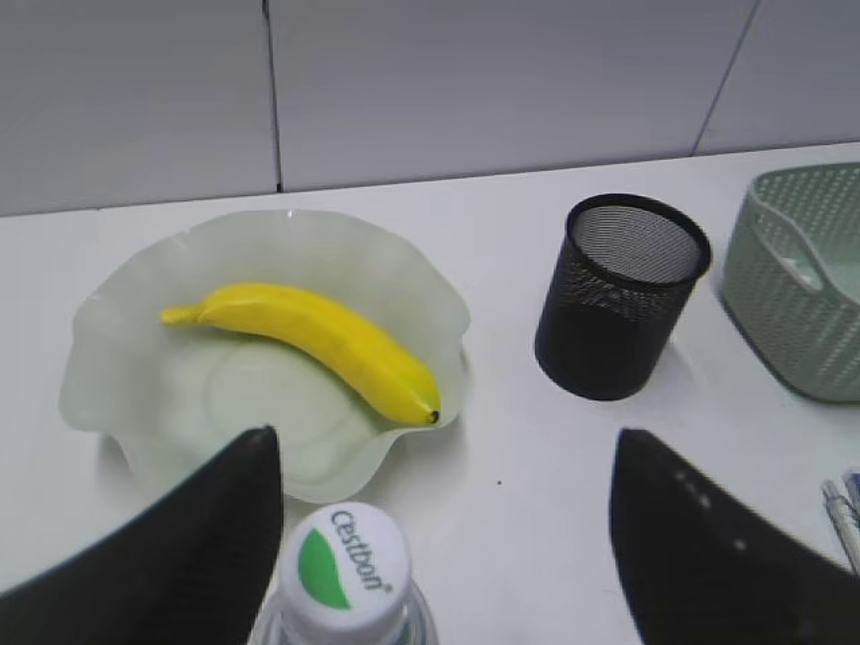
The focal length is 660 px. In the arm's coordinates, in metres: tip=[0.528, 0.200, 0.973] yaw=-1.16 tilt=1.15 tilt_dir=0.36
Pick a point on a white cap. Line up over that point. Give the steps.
White cap: pixel (346, 570)
Where the gripper would land: (421, 586)
Offset right in the image: about -0.017 m
Offset up in the image: about 0.002 m
Image right, in the arm's axes = (cos(yaw), sin(yaw)) = (cos(-1.16), sin(-1.16)) = (0.399, -0.917)
Image up, in the arm's axes = (-sin(yaw), cos(yaw)) = (0.917, 0.399)
Move = offset right * image right + offset up * image up = -0.017 * (0.399, -0.917) + 0.002 * (0.917, 0.399) = (-0.005, 0.016) m
Goal = tip + move = (0.528, 0.200) + (-0.005, 0.016) = (0.523, 0.216) m
Distance to move = sqrt((-0.005)^2 + 0.016^2) = 0.017 m
Lined up before the move (within 0.02 m)? 0.017 < 0.02, so yes
